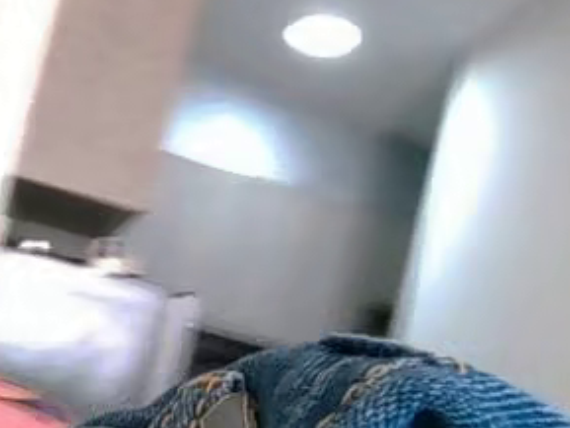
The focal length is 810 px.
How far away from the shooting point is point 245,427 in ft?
0.30

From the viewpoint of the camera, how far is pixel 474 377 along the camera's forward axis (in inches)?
3.42

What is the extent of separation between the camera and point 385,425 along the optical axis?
0.267 ft

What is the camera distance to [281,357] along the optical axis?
0.351ft

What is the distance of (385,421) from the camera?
0.08 meters
